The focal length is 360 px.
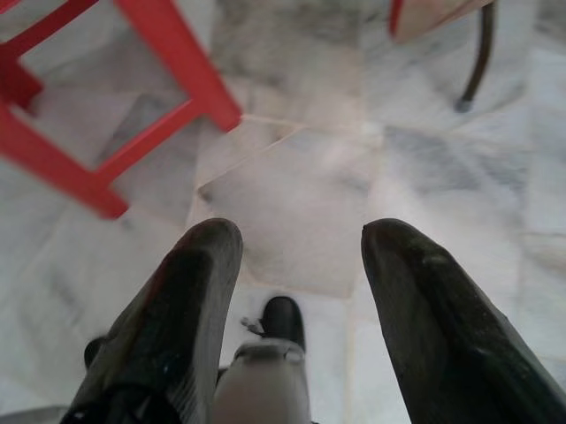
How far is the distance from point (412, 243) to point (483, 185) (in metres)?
0.701

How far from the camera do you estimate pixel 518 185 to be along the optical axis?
0.679 m

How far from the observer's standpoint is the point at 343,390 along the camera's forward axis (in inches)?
24.53

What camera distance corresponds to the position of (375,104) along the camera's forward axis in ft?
2.394

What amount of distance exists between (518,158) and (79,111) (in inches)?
38.61

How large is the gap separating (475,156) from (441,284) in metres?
0.726

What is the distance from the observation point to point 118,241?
700 millimetres

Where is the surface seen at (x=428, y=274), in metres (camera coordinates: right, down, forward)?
(0.027, 0.013, 0.068)

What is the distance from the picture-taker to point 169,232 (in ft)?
2.285

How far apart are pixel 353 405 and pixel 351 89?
1.988ft

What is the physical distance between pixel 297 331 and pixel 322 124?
40.5 centimetres

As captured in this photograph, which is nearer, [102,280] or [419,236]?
[419,236]

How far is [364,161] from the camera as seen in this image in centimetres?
70.4

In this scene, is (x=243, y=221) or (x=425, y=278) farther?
(x=243, y=221)

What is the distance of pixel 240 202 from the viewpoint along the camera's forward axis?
2.297 ft

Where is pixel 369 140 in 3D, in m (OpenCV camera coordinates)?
(0.167, -0.133, 0.713)

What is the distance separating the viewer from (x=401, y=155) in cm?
70.3

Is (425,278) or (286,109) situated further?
(286,109)

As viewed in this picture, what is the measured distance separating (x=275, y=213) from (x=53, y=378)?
1.680 ft

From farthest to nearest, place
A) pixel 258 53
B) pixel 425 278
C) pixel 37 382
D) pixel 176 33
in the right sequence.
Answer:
pixel 258 53, pixel 37 382, pixel 176 33, pixel 425 278

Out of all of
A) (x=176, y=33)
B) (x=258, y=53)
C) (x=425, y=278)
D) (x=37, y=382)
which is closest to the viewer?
(x=425, y=278)

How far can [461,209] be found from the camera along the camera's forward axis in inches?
26.65

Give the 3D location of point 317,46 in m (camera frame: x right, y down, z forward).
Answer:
(0.070, -0.355, 0.788)
